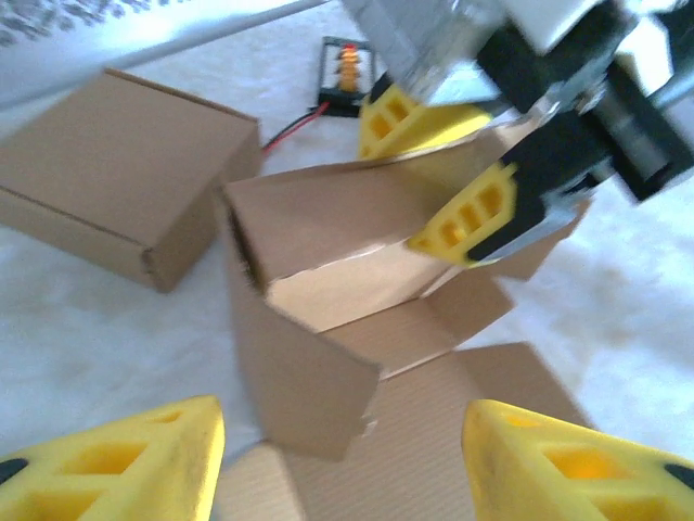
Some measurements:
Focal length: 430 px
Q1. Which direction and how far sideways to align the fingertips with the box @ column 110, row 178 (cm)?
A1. Left: 16.3 centimeters.

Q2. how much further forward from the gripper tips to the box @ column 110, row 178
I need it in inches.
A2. Approximately 8.7 inches.

